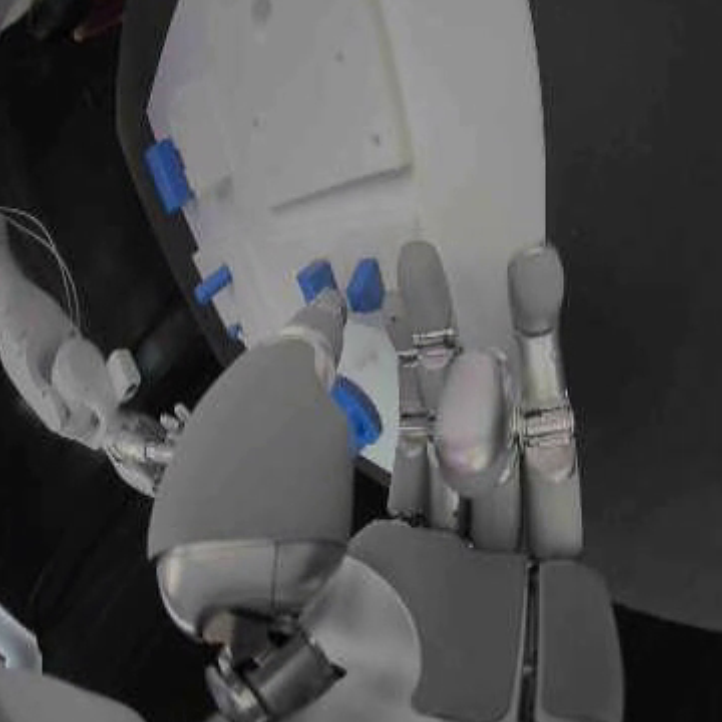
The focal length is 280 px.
I need to know: is the surface at (191, 179) over 0.3 meters from the camera?
Nope
Give me the range from the camera to the surface at (293, 109).
~0.110 meters
If I'm looking through this camera, how far away is the surface at (372, 139)?
~0.098 meters
